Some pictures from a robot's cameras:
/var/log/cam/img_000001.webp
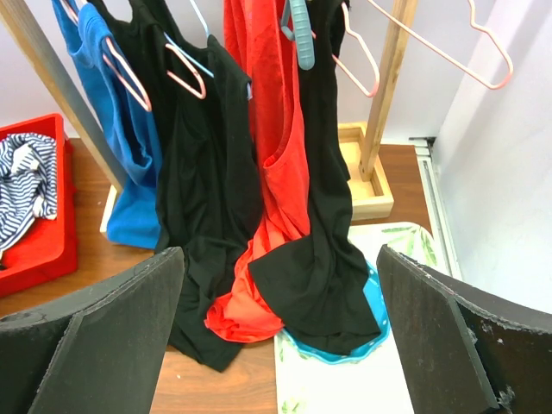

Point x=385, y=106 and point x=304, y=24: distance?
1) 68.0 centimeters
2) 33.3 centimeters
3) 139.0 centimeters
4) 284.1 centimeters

2)

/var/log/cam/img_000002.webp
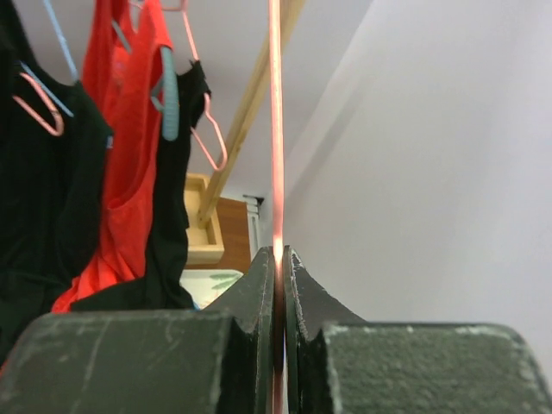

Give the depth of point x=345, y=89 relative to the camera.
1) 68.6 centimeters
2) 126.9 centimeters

1)

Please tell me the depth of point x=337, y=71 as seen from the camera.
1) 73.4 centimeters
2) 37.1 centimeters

1)

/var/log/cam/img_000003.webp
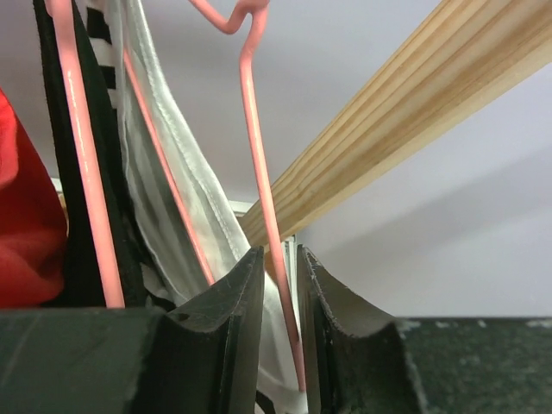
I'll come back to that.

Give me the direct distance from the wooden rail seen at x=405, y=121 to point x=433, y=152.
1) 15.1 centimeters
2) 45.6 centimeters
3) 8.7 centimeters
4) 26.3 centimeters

4)

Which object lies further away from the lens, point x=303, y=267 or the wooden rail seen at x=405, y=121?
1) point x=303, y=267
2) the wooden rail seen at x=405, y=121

2)

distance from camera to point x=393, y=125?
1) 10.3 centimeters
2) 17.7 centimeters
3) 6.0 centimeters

2)

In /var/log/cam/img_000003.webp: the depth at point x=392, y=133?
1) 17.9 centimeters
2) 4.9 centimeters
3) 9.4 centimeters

1)

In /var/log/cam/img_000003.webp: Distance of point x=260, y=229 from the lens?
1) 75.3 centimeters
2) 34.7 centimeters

2)

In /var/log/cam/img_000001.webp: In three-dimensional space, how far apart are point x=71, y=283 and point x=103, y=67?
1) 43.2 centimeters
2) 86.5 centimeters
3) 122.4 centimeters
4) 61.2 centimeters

1)

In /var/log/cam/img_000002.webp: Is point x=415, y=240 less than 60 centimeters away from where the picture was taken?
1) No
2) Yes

2)

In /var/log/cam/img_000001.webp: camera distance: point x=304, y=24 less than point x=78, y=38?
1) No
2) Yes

2)

